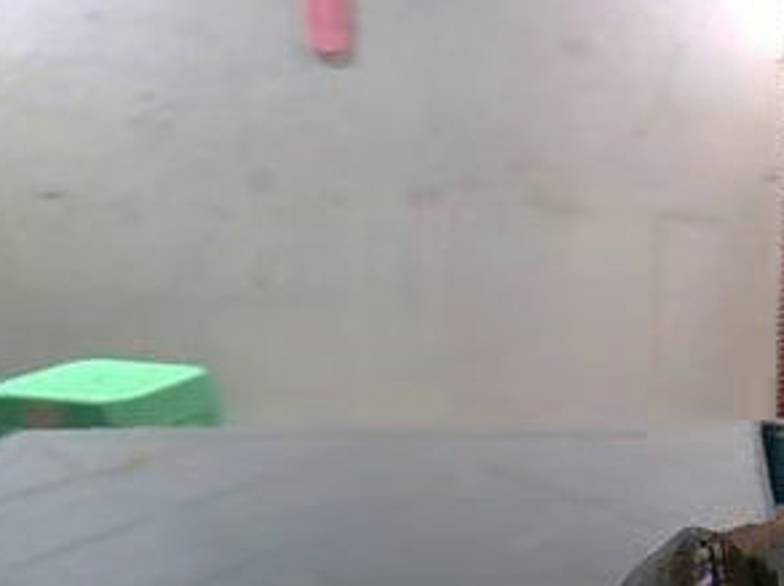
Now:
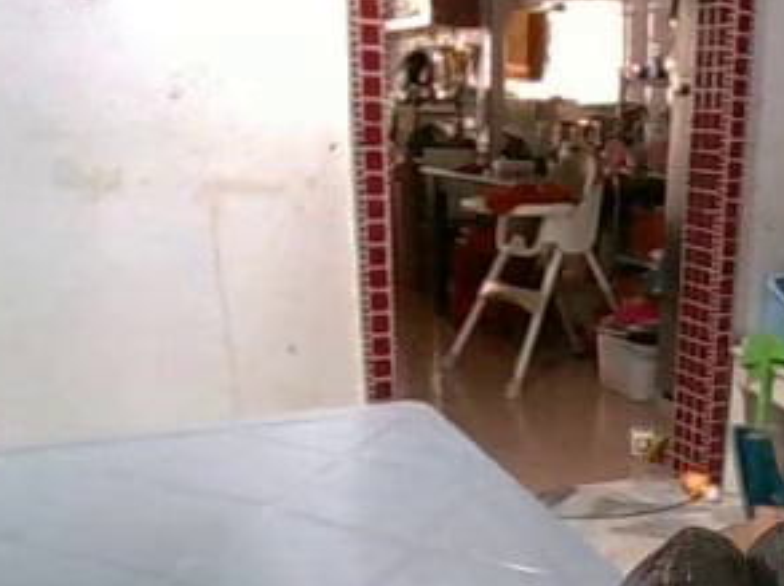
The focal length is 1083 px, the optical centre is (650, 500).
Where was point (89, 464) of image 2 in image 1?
[621, 449]
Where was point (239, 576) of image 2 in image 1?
hidden
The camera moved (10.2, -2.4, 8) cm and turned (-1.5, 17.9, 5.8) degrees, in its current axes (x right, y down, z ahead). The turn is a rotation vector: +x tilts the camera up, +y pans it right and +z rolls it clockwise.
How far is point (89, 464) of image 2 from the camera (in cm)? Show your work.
In image 1: (621, 449)
Lens distortion: small
With the camera's turn undone = (621, 449) rotated by (1.5, -17.9, -5.8) degrees = (261, 438)
Parallax in x = 261 - 89 = 172 px
Pixels from centre = 261 - 650 = -389 px
Depth = (focal length * move right - pixels from centre * move ahead) / parallax = (1083 * 10.2 - (-389) * 8) / 172 = (11046.6 - (-3112)) / 172 = 14158.6 / 172 = 82.3 cm
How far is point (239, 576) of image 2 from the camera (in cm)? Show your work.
In image 1: hidden, so can't triangulate
Estimated depth ≈ 61.5 cm
